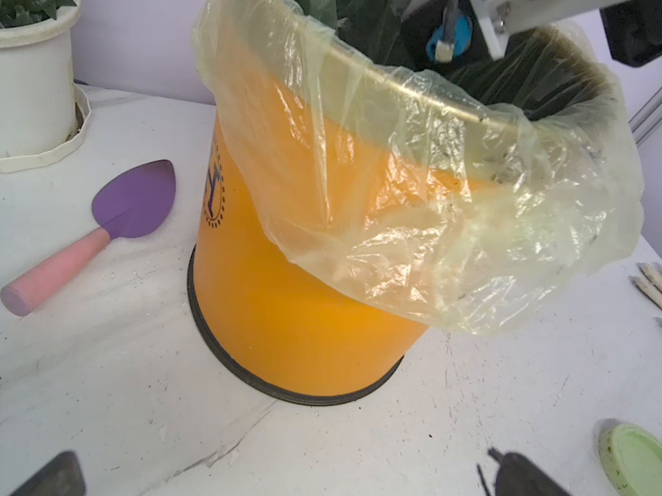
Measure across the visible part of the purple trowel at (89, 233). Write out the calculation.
Actual size ≈ 19.5 cm
Edge pixels: (0, 292), (174, 178)
Size in the image = sqrt((174 - 0)^2 + (292 - 178)^2) = 208 px
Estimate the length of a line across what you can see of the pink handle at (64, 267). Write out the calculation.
Actual size ≈ 9.9 cm
Edge pixels: (6, 307), (110, 237)
Size in the image = sqrt((110 - 6)^2 + (307 - 237)^2) = 125 px
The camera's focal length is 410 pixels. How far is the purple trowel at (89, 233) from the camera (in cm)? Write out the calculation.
Depth = focal length * actual size / size in the image = 410 * 19.5 / 208 = 38.4 cm
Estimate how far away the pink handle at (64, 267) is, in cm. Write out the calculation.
Depth = focal length * actual size / size in the image = 410 * 9.9 / 125 = 32.5 cm
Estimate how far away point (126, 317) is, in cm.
35.2
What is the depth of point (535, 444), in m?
0.386
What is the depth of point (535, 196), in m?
0.157
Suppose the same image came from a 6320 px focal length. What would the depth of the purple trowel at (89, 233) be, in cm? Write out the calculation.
Depth = focal length * actual size / size in the image = 6320 * 19.5 / 208 = 592.5 cm
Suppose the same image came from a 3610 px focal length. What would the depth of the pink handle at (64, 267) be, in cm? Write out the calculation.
Depth = focal length * actual size / size in the image = 3610 * 9.9 / 125 = 285.9 cm
